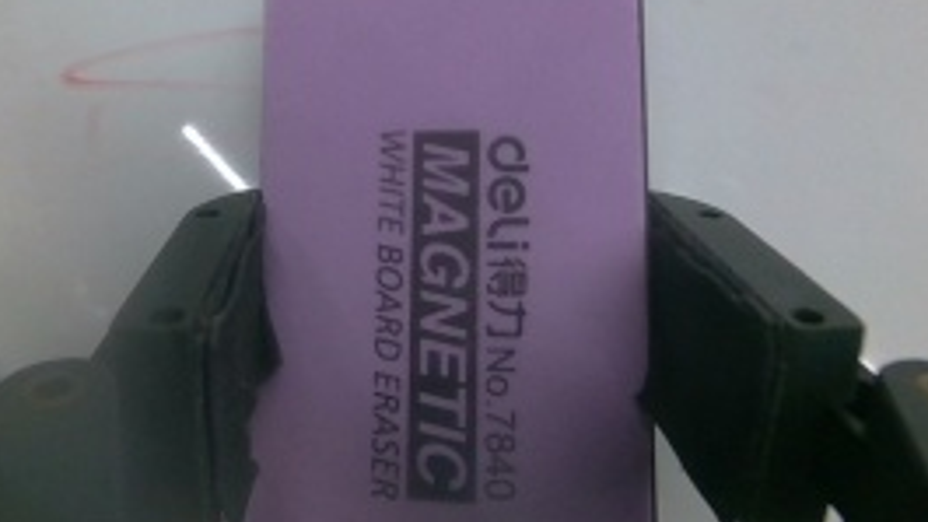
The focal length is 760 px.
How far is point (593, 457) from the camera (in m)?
0.079
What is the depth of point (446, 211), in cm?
8.5
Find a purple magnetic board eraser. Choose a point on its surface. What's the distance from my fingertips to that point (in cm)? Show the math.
Where the fingertips would meet: at (440, 246), depth ≈ 11.2 cm
Purple magnetic board eraser: at (449, 509), depth ≈ 8.0 cm
Forward = object depth - fingertip depth = 8.0 - 11.2 = -3.2 cm
Right of the fingertips ≈ -0.1 cm
Down from the fingertips ≈ 2.6 cm
Distance = √(forward² + right² + down²) = √((-3.2)² + (-0.1)² + 2.6²) = 4.1 cm
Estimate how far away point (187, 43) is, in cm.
13.3
